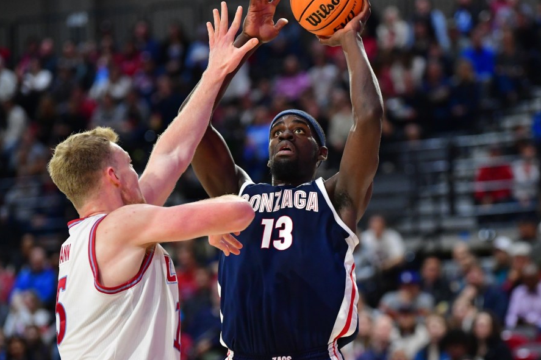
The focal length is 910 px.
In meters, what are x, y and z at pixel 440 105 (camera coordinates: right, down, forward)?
(2.88, -1.26, 15.39)

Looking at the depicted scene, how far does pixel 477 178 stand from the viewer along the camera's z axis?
555 inches

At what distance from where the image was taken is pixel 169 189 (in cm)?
447

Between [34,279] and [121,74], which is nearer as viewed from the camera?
[34,279]

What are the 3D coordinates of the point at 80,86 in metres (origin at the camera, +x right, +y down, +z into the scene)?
(-4.05, -1.99, 19.48)

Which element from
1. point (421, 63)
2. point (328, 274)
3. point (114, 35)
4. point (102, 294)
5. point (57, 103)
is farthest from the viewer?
point (114, 35)

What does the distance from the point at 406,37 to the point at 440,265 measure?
646 centimetres

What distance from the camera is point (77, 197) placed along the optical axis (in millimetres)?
4126

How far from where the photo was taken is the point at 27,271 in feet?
47.4

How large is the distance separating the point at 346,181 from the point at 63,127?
45.5 ft

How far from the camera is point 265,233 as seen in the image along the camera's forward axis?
15.8ft

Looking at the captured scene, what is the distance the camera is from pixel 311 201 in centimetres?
488

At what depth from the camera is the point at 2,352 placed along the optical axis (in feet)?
41.0

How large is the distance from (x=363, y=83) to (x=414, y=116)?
10.7 metres

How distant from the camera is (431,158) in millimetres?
15087

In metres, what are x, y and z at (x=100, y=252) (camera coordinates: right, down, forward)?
(-0.72, 0.31, 3.89)

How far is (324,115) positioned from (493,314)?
6113 millimetres

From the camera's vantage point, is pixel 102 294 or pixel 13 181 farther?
pixel 13 181

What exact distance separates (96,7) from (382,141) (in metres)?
11.4

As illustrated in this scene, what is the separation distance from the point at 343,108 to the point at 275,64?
3.71 metres

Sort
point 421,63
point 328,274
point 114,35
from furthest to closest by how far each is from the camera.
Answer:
point 114,35 → point 421,63 → point 328,274

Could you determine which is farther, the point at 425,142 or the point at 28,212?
the point at 28,212

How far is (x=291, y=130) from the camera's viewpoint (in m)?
5.10
